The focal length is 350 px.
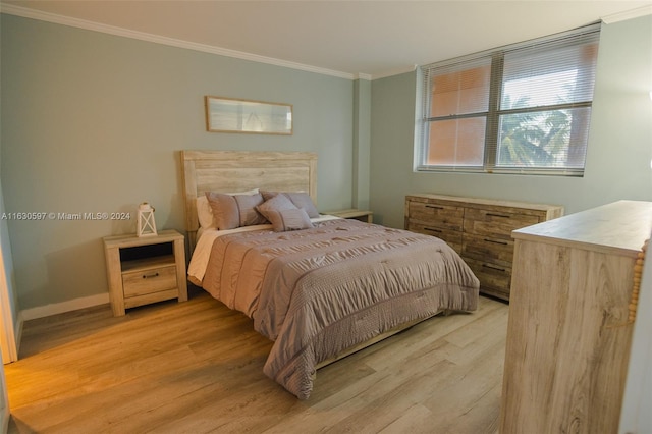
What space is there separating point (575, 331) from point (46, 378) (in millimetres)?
2755

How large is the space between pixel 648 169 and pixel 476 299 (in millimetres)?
1610

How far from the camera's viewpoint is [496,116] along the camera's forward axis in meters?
3.60

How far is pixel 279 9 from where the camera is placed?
2.57m

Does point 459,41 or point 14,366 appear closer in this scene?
point 14,366

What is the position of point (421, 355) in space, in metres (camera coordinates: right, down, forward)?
(0.65, 0.94, 2.35)

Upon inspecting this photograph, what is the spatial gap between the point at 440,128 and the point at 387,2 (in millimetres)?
1981

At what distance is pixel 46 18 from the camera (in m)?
2.66

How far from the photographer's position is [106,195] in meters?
3.06

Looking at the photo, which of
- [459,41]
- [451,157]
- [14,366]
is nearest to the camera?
[14,366]

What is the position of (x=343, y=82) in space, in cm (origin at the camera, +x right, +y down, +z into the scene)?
(23, -176, 450)

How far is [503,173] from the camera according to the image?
11.6 ft

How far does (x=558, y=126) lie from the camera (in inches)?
125

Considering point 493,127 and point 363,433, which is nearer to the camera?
point 363,433

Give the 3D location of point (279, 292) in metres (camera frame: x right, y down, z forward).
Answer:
(-0.28, 0.46, 2.11)

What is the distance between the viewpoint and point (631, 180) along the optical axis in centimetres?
271

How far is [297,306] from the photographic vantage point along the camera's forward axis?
196cm

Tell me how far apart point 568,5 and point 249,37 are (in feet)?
8.35

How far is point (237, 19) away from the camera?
276 centimetres

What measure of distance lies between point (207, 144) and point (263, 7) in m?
1.48

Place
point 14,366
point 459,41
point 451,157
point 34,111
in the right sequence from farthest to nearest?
1. point 451,157
2. point 459,41
3. point 34,111
4. point 14,366

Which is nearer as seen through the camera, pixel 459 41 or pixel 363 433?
pixel 363 433

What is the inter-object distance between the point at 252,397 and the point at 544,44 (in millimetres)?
3796
